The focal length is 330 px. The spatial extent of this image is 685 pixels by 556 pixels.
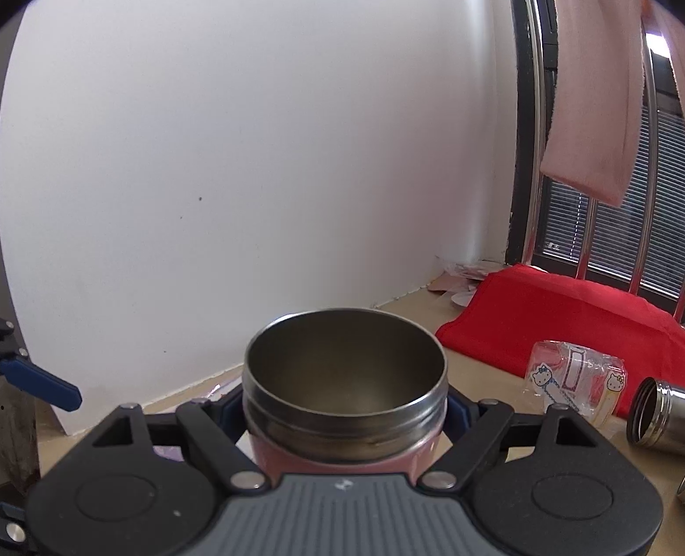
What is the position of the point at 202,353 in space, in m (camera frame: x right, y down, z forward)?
(-0.131, 0.069, 0.280)

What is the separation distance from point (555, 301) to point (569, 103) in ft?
1.32

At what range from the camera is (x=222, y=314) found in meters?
0.29

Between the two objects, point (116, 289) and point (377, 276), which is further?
point (377, 276)

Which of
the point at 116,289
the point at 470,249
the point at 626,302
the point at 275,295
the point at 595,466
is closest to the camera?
the point at 595,466

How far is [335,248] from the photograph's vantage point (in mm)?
386

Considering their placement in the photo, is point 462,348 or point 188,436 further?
point 462,348

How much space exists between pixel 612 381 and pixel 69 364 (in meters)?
0.43

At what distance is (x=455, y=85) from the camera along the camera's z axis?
511 mm

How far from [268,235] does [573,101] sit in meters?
0.61

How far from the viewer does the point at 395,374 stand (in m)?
0.13

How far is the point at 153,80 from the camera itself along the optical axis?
0.18 meters

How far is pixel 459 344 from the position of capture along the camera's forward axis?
0.36 m

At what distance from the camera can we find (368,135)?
14.89 inches

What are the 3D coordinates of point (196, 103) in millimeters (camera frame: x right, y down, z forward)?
(-117, -143, 218)

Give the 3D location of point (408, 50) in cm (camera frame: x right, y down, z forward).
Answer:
(9.5, -34.1, 39.2)

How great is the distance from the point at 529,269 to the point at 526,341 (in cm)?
28.4

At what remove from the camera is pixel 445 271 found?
632 mm

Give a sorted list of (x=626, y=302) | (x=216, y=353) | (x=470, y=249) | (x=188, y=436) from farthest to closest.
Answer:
(x=470, y=249), (x=626, y=302), (x=216, y=353), (x=188, y=436)

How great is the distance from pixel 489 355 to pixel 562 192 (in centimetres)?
56.5

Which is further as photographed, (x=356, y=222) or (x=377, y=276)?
(x=377, y=276)

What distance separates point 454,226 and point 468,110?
0.25 meters

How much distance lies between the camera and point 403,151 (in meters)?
0.44
